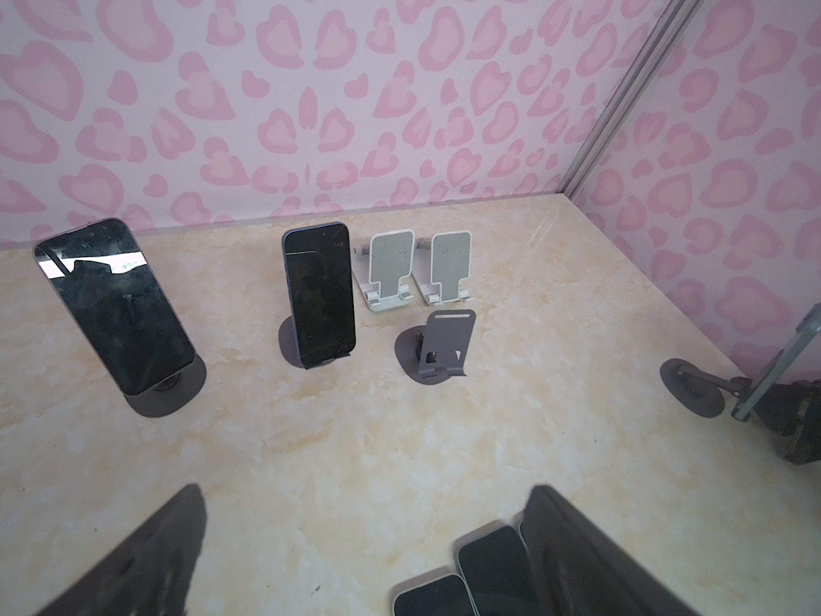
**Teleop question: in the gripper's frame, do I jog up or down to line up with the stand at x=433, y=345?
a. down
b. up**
a.

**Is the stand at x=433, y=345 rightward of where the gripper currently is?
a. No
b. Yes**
b.

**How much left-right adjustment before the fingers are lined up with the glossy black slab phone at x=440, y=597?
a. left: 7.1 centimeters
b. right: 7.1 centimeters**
b.

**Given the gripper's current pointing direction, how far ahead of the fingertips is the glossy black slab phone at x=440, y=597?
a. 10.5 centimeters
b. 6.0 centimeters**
a.

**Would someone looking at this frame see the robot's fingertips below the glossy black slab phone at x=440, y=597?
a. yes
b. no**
b.

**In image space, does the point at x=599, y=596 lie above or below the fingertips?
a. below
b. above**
a.

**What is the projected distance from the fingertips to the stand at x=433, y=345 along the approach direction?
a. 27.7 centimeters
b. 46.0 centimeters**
a.

